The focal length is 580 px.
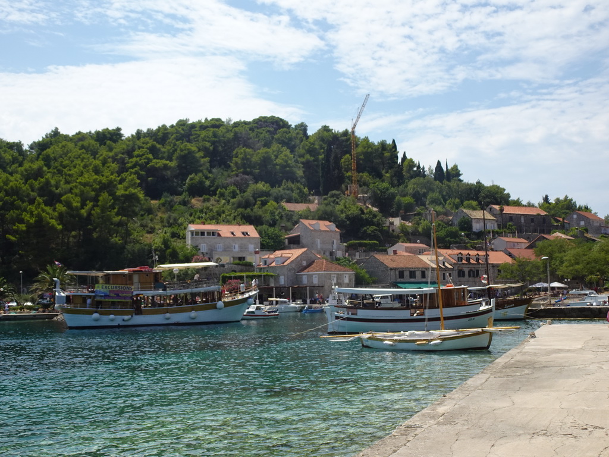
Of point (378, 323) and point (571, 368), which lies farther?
point (378, 323)

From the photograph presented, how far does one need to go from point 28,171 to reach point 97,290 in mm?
34902

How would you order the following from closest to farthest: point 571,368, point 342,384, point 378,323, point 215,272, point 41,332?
point 571,368 < point 342,384 < point 378,323 < point 41,332 < point 215,272

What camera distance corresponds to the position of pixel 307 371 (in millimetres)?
24016

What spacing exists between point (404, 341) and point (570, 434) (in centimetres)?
1888

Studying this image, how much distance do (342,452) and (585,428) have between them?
196 inches

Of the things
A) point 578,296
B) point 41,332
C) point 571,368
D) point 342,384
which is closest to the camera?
point 571,368

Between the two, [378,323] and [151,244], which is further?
[151,244]

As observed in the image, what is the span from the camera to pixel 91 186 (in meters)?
73.4

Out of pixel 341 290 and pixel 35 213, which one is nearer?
pixel 341 290

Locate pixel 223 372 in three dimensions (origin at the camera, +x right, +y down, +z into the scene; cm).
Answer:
(-346, 617, 2494)

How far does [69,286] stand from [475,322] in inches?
1577

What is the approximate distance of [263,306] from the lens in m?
63.6

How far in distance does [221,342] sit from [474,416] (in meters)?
27.7

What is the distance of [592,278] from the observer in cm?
6159

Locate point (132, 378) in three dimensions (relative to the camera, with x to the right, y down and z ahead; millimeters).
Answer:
(-7136, 6224, 24062)

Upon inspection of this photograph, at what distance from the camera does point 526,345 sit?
22453 mm

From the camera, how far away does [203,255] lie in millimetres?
79000

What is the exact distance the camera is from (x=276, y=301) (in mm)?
69938

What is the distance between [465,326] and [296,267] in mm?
41243

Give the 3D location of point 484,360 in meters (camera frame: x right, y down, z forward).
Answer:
(7.82, 5.70, 25.14)

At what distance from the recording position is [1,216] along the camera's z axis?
2726 inches

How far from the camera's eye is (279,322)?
5253 centimetres
